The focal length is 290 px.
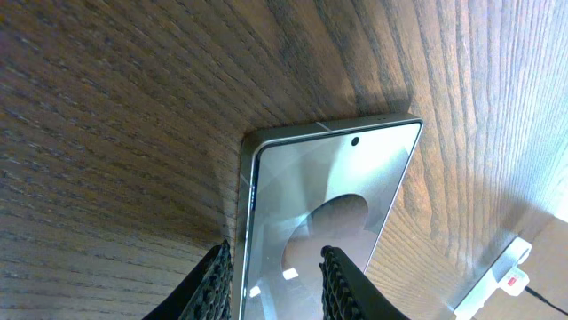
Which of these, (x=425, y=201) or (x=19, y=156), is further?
(x=425, y=201)

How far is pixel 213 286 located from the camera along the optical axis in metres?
0.07

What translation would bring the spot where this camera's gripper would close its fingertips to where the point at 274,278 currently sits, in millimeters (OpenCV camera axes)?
(-4, 14, 20)

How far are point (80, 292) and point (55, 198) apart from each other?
1.26 inches

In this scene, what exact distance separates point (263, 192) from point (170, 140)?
31 millimetres

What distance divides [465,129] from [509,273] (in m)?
0.57

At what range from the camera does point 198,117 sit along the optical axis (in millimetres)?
74

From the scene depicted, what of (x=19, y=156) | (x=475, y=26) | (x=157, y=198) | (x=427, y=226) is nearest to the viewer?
(x=19, y=156)

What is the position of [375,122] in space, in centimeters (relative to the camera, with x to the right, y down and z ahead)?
(3.3, -1.4, 10.5)

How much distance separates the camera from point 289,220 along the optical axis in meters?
0.10

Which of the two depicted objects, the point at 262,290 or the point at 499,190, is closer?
the point at 262,290

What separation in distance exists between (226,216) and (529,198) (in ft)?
1.76

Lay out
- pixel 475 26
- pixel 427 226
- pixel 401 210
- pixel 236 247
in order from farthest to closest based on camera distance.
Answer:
pixel 427 226, pixel 401 210, pixel 475 26, pixel 236 247

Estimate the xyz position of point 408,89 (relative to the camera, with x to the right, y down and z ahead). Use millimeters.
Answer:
(51, -30, 120)

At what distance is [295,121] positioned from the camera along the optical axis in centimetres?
9.3

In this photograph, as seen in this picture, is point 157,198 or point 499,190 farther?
point 499,190

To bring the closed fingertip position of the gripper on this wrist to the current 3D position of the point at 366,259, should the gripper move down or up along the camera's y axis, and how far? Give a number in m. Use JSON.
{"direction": "down", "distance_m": 0.019}

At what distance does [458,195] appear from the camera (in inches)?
9.12

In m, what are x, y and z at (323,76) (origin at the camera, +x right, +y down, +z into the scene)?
(0.012, -0.026, 0.091)

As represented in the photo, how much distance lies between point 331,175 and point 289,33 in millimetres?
48

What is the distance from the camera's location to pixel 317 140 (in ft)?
0.29

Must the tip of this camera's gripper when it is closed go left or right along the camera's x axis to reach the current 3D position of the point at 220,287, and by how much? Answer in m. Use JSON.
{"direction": "left", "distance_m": 0.017}

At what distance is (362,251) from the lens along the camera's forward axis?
14.7 cm

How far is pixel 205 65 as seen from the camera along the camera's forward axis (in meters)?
0.07

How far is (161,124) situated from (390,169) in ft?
0.30

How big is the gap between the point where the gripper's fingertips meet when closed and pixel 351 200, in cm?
3.8

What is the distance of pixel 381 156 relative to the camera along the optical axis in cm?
11.2
